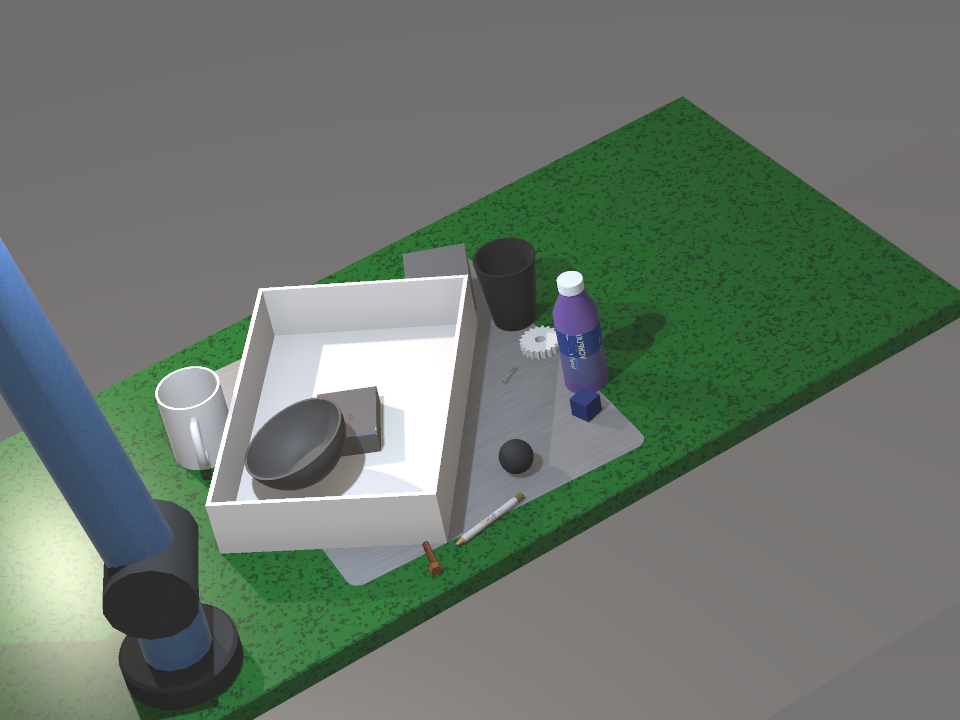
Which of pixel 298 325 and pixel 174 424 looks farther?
pixel 298 325

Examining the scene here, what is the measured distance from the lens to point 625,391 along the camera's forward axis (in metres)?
2.882

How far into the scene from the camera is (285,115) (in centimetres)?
475.0

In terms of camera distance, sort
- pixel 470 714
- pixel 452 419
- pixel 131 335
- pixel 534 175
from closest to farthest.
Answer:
1. pixel 452 419
2. pixel 534 175
3. pixel 470 714
4. pixel 131 335

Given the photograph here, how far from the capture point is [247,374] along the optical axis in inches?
114.96

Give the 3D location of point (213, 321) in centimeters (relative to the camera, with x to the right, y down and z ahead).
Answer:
(-46.4, -6.7, 429.6)

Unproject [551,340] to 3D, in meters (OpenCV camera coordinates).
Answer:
(0.086, -0.023, 2.955)

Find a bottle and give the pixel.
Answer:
[579, 335]

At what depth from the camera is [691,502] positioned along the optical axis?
3.772 meters

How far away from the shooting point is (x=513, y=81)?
4.717 meters

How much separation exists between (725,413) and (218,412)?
585mm

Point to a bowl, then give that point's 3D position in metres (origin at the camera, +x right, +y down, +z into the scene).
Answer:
(298, 445), at (-0.210, 0.099, 2.854)

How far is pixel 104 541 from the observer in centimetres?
248.1

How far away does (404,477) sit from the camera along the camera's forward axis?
9.263 ft

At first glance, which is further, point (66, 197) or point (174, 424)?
point (66, 197)

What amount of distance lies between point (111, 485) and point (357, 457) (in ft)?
1.567

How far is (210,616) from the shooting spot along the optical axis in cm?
265.6

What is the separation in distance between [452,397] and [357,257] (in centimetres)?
157.8

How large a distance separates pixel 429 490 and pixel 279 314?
0.363 m
